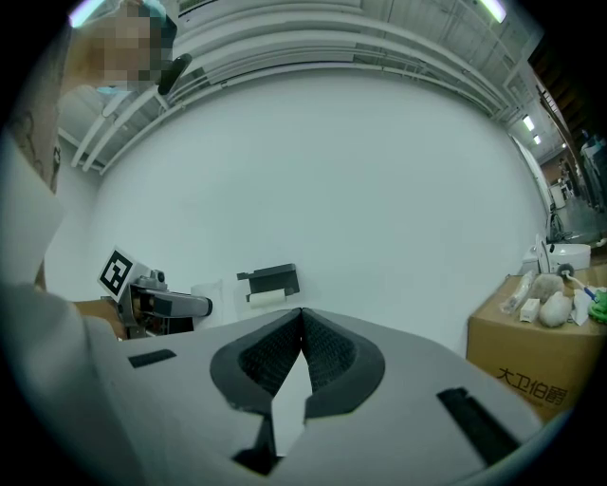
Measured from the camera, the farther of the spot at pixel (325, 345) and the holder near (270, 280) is the holder near (270, 280).
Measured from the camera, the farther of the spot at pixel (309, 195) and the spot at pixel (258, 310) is the spot at pixel (309, 195).
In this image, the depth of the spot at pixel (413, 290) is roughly 0.446 m.
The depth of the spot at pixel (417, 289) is 0.445 m.
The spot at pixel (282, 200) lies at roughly 0.531 m from the camera.
